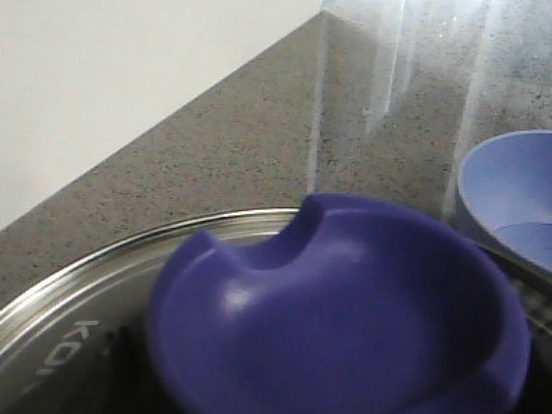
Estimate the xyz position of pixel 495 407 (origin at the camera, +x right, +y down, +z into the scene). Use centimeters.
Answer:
(3.2, 2.9, 10.0)

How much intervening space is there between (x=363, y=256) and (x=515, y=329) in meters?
0.031

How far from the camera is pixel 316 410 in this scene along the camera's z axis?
0.105 meters

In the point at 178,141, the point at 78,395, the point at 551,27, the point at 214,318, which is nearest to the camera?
the point at 78,395

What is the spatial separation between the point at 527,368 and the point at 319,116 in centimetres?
45.3

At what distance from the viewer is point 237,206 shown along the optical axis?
447 mm

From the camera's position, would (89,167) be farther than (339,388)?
Yes

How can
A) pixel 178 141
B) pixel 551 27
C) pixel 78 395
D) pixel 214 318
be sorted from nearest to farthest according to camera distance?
pixel 78 395 < pixel 214 318 < pixel 178 141 < pixel 551 27

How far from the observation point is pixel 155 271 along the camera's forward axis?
17.8cm

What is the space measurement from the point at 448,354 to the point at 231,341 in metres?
0.036

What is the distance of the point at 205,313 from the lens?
0.378 feet

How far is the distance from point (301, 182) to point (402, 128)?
0.384ft

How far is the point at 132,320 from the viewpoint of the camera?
0.549ft

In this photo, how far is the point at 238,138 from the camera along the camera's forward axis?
1.682ft

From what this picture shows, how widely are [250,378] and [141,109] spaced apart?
415 millimetres

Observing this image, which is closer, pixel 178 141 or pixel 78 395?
pixel 78 395

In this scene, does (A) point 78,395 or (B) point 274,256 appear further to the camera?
(B) point 274,256

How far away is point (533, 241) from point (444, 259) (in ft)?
1.070

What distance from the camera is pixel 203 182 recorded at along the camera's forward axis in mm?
465

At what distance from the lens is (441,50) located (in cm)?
66.4

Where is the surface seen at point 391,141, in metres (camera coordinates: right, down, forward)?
(0.089, -0.051, 0.524)

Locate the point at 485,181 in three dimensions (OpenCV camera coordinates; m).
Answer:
(0.131, -0.016, 0.421)

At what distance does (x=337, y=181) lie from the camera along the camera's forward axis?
1.562 ft
